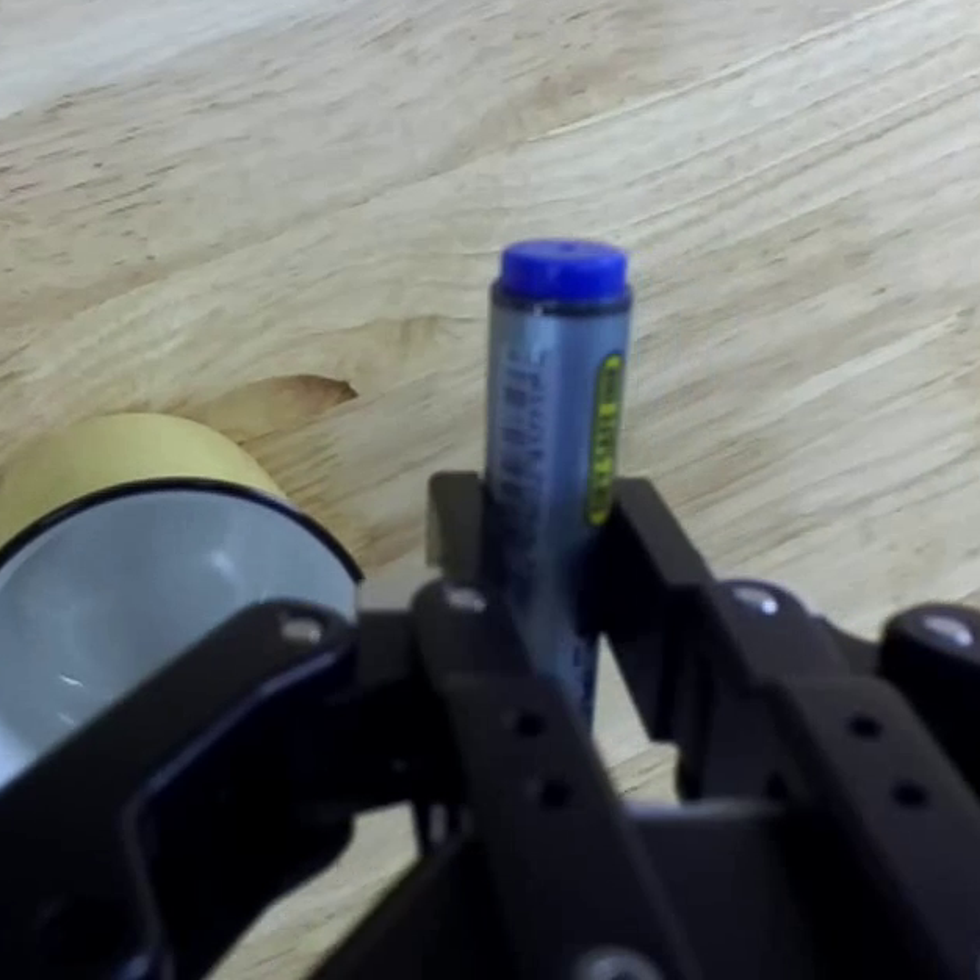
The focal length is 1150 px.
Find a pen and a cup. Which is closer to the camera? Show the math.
Pen: pixel (551, 384), depth ≈ 15.0 cm
Cup: pixel (147, 558), depth ≈ 31.4 cm
Compare the depths: 15.0 < 31.4
Answer: pen
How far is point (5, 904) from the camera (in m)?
0.08
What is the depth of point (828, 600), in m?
0.39
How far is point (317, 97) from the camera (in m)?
0.30
